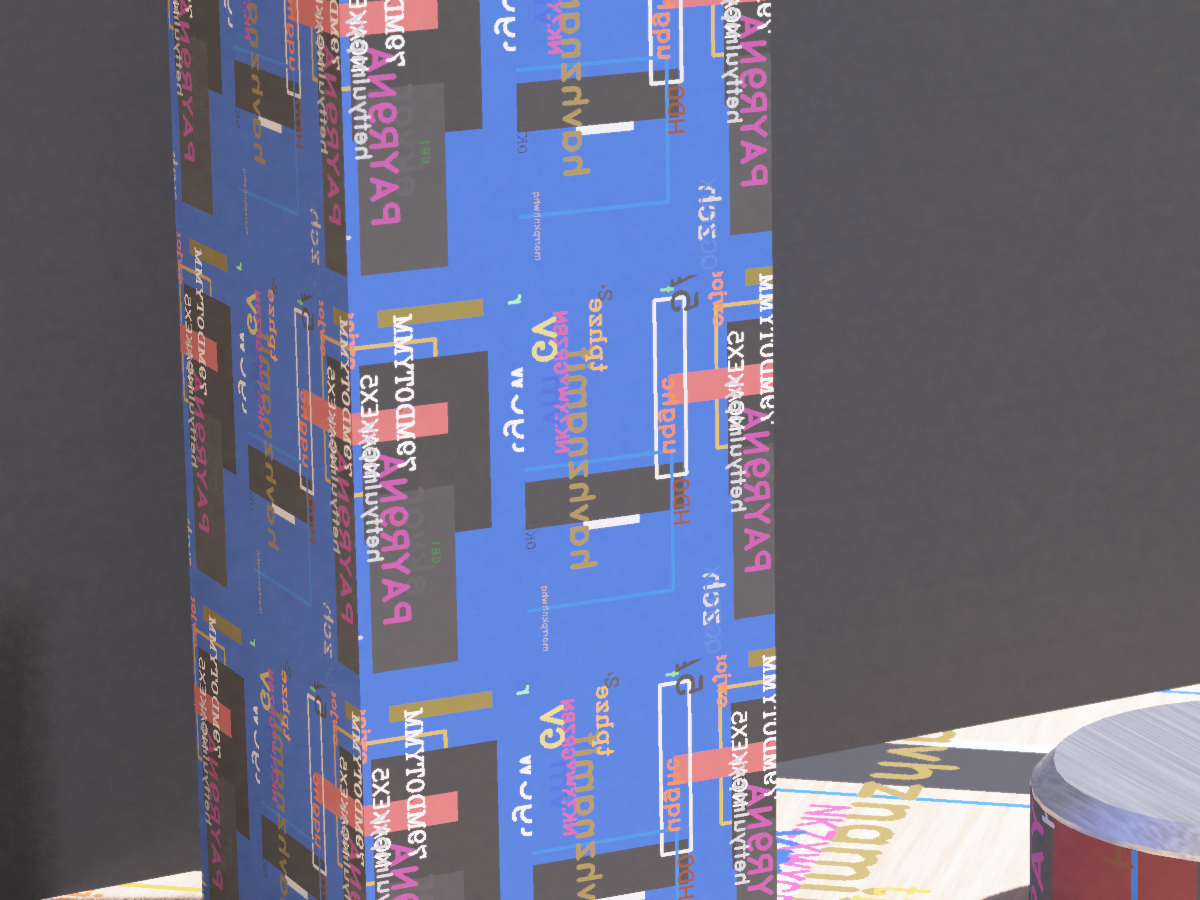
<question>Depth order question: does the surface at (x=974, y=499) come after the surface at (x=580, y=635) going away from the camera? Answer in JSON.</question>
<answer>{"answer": true}</answer>
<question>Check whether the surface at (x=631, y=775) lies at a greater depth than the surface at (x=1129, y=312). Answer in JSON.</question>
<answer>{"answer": false}</answer>
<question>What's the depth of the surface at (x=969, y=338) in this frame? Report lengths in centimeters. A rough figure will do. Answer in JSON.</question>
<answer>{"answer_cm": 92}</answer>
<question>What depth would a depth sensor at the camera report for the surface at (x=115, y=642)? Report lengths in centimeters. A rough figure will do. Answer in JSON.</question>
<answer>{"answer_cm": 84}</answer>
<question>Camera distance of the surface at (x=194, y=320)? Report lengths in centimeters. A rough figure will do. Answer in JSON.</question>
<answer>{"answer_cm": 78}</answer>
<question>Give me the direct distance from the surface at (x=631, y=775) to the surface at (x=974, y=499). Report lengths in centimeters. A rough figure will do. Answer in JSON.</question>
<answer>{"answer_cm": 20}</answer>
